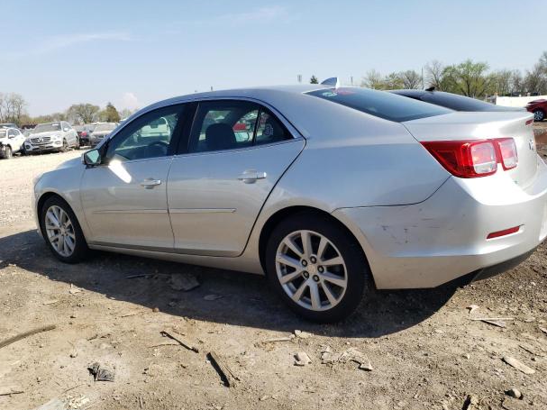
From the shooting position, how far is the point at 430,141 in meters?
2.82

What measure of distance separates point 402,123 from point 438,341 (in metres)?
1.37

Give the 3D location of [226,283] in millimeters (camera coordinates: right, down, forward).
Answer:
(-414, 693, 4314)

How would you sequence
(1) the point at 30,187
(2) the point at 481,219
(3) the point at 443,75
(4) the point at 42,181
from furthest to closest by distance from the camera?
1. (3) the point at 443,75
2. (1) the point at 30,187
3. (4) the point at 42,181
4. (2) the point at 481,219

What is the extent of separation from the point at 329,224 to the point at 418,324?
3.05 feet

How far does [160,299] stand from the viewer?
13.3 ft

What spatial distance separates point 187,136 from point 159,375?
1917 millimetres

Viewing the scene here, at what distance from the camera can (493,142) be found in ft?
9.26

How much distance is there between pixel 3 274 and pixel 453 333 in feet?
14.1

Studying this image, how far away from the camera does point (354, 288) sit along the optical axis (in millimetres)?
3089

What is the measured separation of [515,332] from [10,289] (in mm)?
4223

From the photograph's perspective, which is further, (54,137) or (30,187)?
(54,137)

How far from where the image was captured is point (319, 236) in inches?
125

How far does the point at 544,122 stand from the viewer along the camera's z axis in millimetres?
26383

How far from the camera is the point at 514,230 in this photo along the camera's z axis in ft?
9.33

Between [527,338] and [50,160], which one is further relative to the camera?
[50,160]

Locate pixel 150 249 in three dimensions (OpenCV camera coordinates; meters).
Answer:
(-1.08, 0.39, 4.27)

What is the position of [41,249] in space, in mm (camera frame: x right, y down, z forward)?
(-2749, 522, 5774)

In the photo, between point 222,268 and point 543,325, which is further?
point 222,268

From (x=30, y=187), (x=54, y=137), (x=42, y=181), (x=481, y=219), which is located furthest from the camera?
(x=54, y=137)

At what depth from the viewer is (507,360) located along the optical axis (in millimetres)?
2751

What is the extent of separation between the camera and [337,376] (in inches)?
108

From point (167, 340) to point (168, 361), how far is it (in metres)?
0.30
